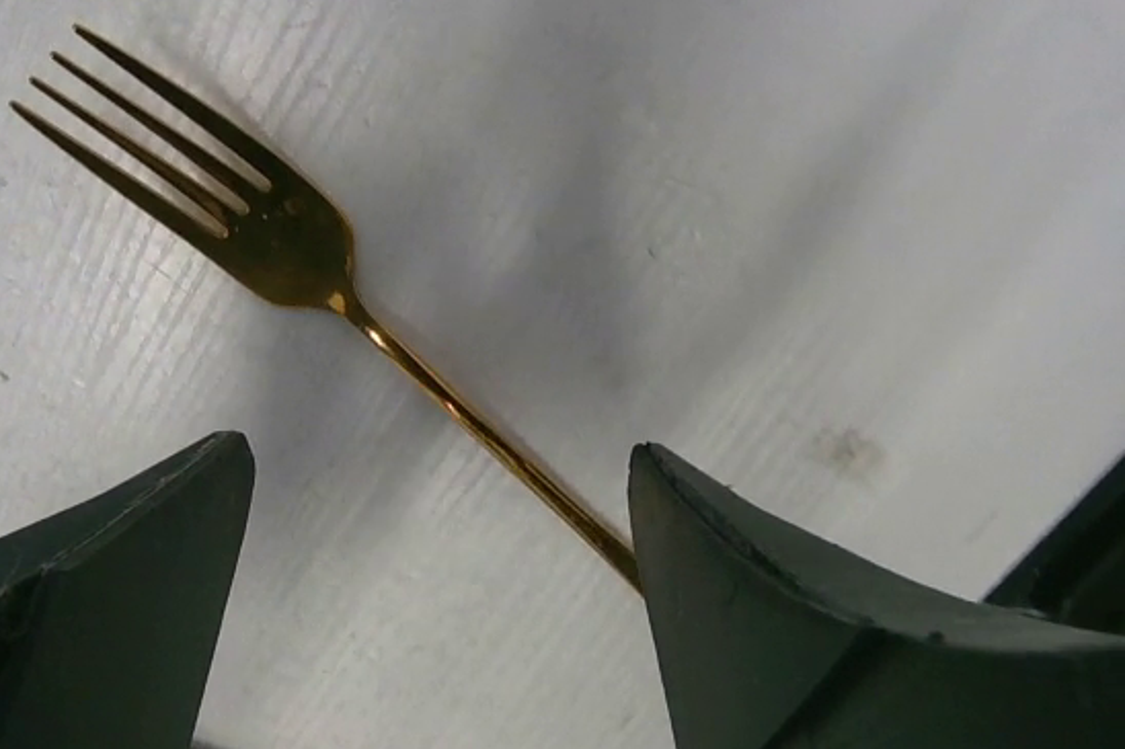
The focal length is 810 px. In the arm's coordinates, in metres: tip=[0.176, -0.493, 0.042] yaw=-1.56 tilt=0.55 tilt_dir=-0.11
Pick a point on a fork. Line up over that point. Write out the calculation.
Fork: pixel (288, 243)
Going straight down, the gripper lands at: (433, 416)
Gap right in the image ≈ -0.028 m
Gap up in the image ≈ 0.037 m
Image right, in the arm's axes = (cos(yaw), sin(yaw)) = (cos(-1.56), sin(-1.56)) = (0.011, -1.000)
Image up, in the arm's axes = (-sin(yaw), cos(yaw)) = (1.000, 0.011)
Move = gap right × image right + gap up × image up = -0.028 × (0.011, -1.000) + 0.037 × (1.000, 0.011) = (0.037, 0.028) m
Target = tip + move = (0.176, -0.493) + (0.037, 0.028) = (0.213, -0.465) m
Length of the move = √(0.037² + 0.028²) = 0.046 m
Lined up before moving (within 0.02 m)? 0.046 ≥ 0.02, so no
